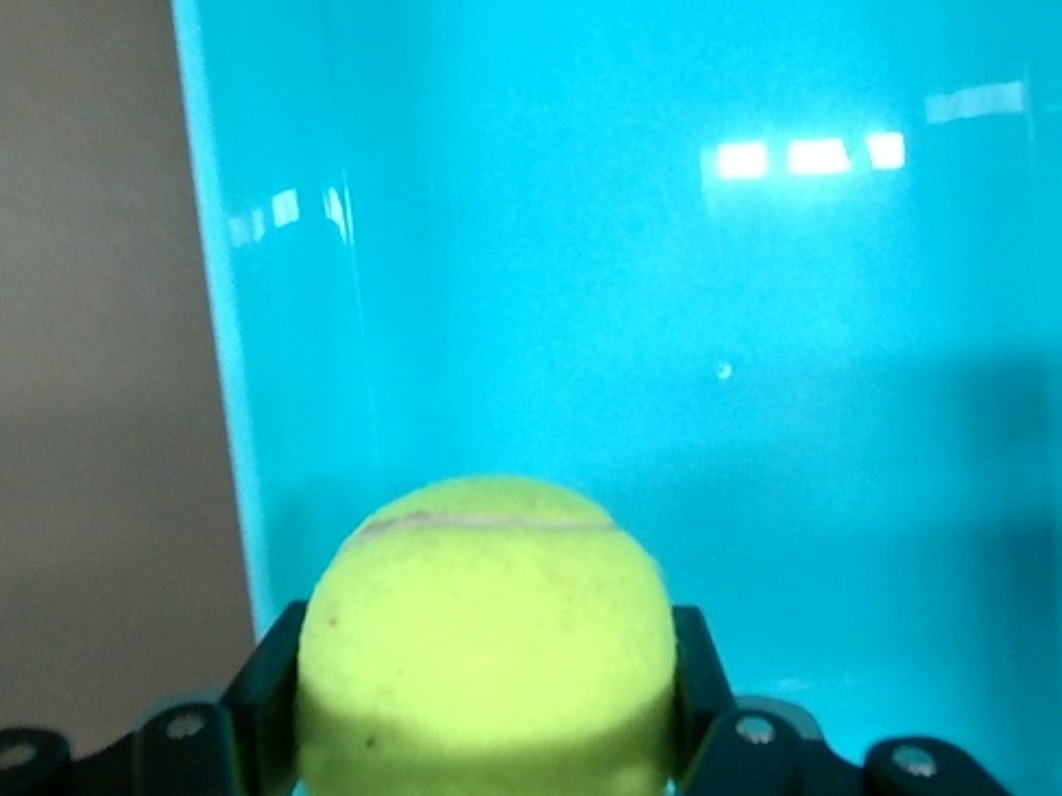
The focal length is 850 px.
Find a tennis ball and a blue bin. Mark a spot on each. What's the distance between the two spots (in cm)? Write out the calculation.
Tennis ball: pixel (489, 646), depth: about 12.6 cm
Blue bin: pixel (751, 177), depth: about 27.6 cm
Difference across the image: about 12.3 cm
Depth difference = 27.6 - 12.6 = 15.0 cm
Distance = sqrt(difference across the image^2 + depth difference^2) = sqrt(12.3^2 + 15.0^2) = 19.4 cm
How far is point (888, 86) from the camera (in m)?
0.276
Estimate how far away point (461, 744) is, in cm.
12.1
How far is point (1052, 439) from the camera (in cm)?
27.7
